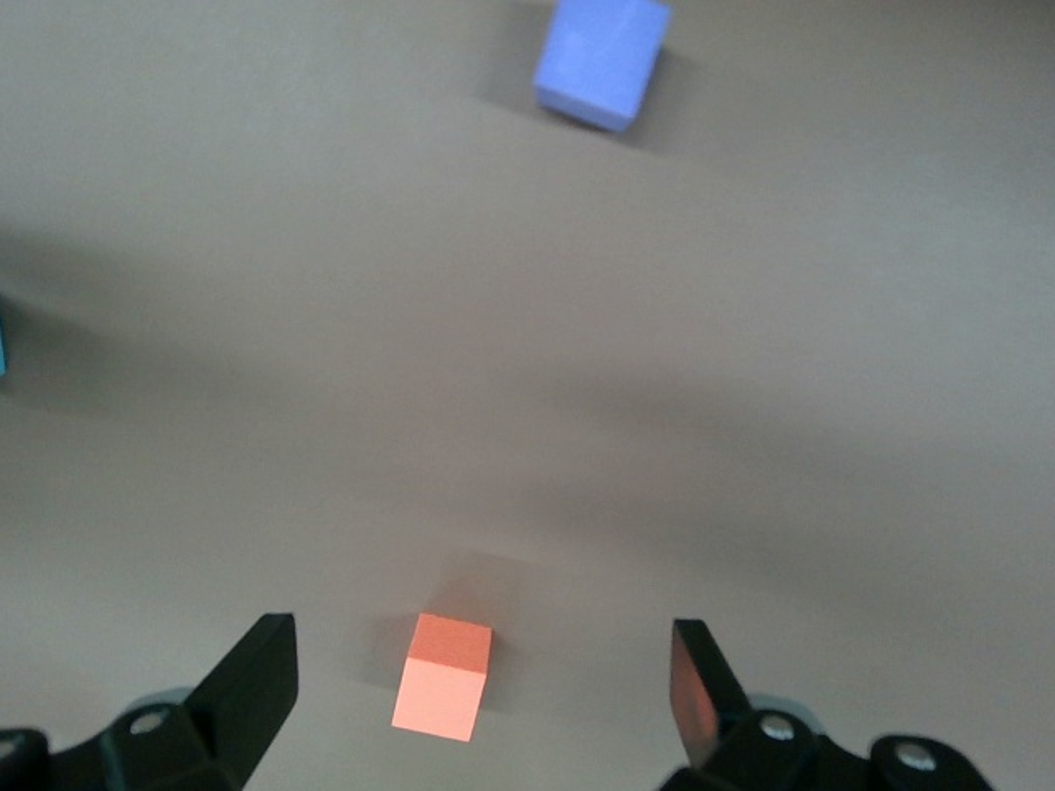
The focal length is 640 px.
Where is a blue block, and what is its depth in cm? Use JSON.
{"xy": [602, 45], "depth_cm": 35.6}
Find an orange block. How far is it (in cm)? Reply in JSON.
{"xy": [445, 671], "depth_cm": 47.2}
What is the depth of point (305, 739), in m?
0.556
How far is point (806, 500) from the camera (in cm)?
49.5
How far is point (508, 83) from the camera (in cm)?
41.4
